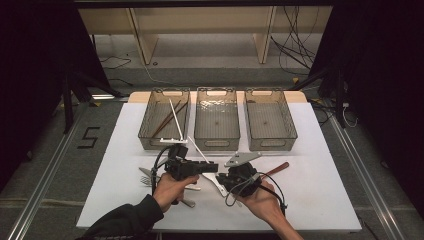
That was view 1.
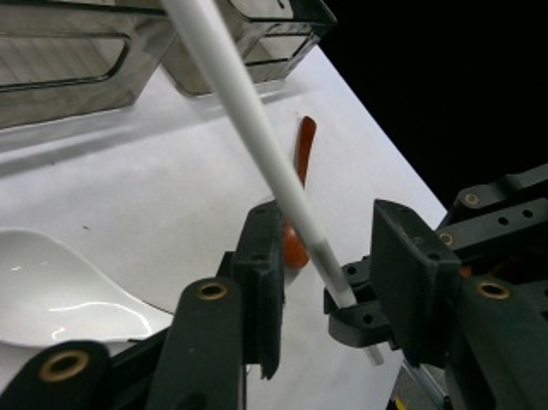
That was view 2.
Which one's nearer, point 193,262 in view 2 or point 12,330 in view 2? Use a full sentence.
In the comparison between point 193,262 in view 2 and point 12,330 in view 2, the closer to the camera is point 12,330 in view 2.
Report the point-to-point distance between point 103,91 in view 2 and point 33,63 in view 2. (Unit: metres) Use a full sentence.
Between point 103,91 in view 2 and point 33,63 in view 2, the distance is 0.04 m.
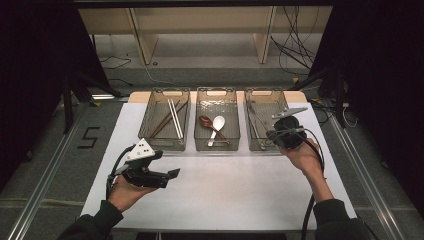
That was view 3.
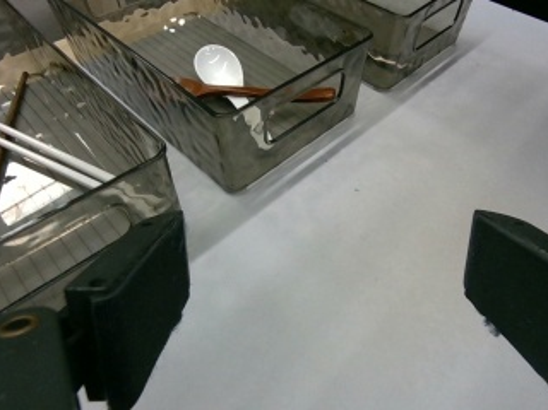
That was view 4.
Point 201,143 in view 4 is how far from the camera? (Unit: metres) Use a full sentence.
From the lens, point 201,143 in view 4 is about 0.27 m away.
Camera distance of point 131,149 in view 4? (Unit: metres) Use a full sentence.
The camera sees point 131,149 in view 4 at a depth of 0.27 m.
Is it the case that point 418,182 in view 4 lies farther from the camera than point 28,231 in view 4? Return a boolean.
true
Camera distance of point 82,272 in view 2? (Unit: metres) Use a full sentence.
The distance from the camera to point 82,272 in view 2 is 0.16 m.
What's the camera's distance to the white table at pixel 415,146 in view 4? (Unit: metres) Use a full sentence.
The white table at pixel 415,146 in view 4 sits 0.32 m from the camera.
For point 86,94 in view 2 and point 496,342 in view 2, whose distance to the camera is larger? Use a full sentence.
From the camera's viewpoint, the farther of point 86,94 in view 2 and point 496,342 in view 2 is point 86,94 in view 2.
